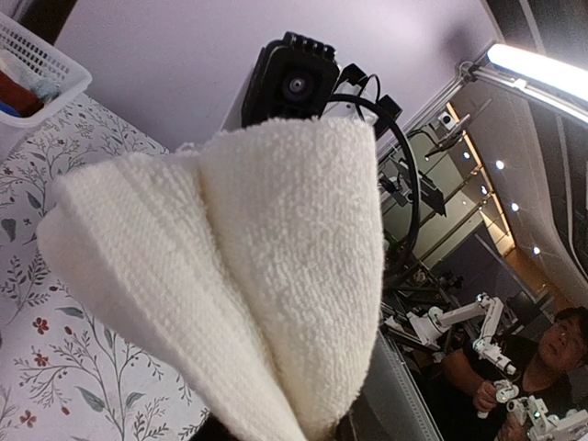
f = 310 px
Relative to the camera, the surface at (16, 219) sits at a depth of 26.5 centimeters.
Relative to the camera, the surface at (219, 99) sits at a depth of 71.1 centimeters.
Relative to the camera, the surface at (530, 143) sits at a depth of 267.3 centimeters.
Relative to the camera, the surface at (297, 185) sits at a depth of 6.1 centimeters.
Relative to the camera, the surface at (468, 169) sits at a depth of 424.5 centimeters.
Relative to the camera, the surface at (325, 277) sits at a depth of 6.3 centimeters.
